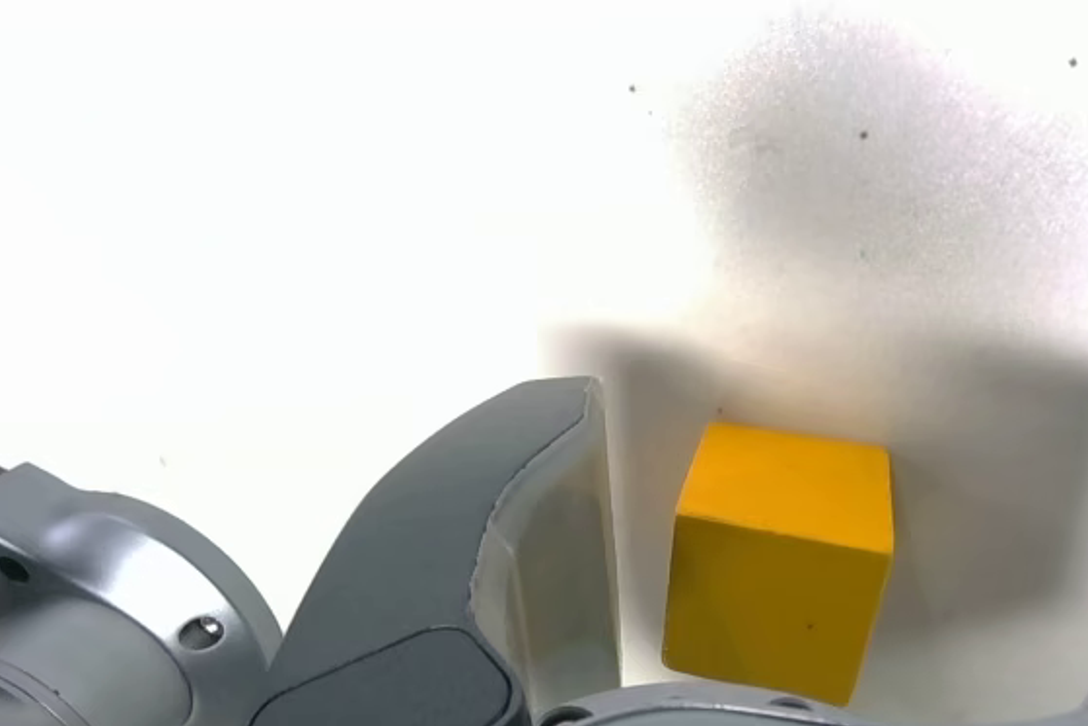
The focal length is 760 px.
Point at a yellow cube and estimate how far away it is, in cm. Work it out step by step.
Position in the image: (783, 530)
Edge pixels: (673, 537), (885, 581)
Size in pixels = sqrt((885 - 673)^2 + (581 - 537)^2) = 217 px
Real size: about 3.9 cm
Distance = focal length * real size / size in pixels = 760 * 3.9 / 217 = 13.7 cm
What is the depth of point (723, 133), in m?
0.14
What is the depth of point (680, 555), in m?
0.15
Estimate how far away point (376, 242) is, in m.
0.18
